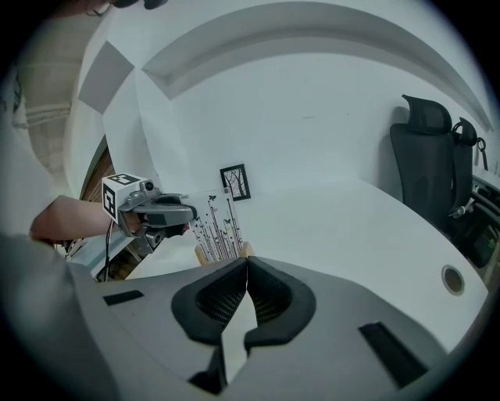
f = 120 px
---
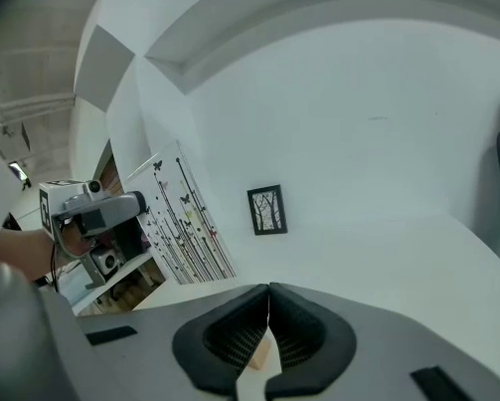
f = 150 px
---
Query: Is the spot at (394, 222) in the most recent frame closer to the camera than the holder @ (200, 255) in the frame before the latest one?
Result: nope
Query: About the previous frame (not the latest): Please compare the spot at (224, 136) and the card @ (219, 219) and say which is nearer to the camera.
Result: the card @ (219, 219)
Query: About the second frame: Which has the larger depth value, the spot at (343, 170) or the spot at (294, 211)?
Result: the spot at (294, 211)
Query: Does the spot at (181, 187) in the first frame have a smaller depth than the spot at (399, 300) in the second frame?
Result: nope
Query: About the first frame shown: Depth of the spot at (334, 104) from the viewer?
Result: 336 millimeters
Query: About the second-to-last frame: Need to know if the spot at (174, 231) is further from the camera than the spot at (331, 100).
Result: nope
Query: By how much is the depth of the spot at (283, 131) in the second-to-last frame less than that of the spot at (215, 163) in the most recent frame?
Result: 126 millimeters
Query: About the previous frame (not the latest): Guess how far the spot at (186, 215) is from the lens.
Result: 164 millimeters
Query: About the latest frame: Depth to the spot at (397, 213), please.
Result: 304 millimeters
